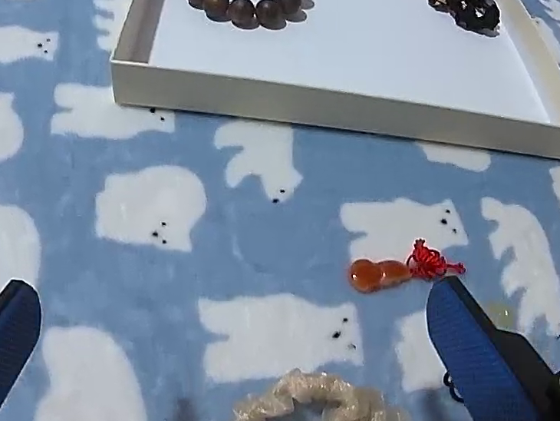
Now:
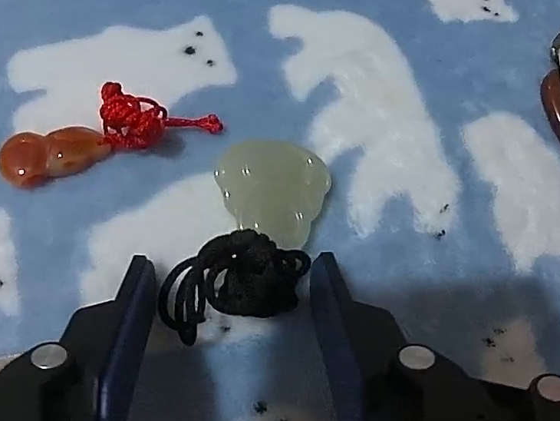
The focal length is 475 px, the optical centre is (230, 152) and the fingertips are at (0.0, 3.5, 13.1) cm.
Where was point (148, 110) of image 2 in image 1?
[436, 257]
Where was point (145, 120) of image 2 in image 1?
[434, 263]
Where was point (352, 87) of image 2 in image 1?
[521, 253]
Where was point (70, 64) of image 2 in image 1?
[379, 218]
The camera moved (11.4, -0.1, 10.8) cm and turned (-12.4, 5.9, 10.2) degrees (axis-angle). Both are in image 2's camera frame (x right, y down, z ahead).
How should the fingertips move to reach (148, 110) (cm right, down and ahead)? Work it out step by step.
Match in image 1: (436, 257)
Lens distortion: too large to triangulate
Depth: about 13.9 cm
Right of the camera = (x - centre x) * depth / focal length = (148 - 230) * 13.9 / 475 = -2.4 cm
Down from the camera = (y - centre y) * depth / focal length = (110 - 152) * 13.9 / 475 = -1.2 cm
From the fingertips = (right, down, depth) - fingertips = (-2.4, -1.2, 13.9) - (0.0, 3.5, 13.1) = (-2.4, -4.7, 0.8) cm
If I closed now, would that point be between the fingertips? no
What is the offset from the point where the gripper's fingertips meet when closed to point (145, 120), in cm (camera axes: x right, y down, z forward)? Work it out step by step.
Match in image 1: (434, 263)
Lens distortion: too large to triangulate
Depth: about 13.7 cm
Right of the camera = (x - centre x) * depth / focal length = (145 - 230) * 13.7 / 475 = -2.5 cm
Down from the camera = (y - centre y) * depth / focal length = (120 - 152) * 13.7 / 475 = -0.9 cm
From the fingertips = (right, down, depth) - fingertips = (-2.5, -0.9, 13.7) - (0.0, 3.5, 13.1) = (-2.5, -4.4, 0.6) cm
If I closed now, would that point be between the fingertips? no
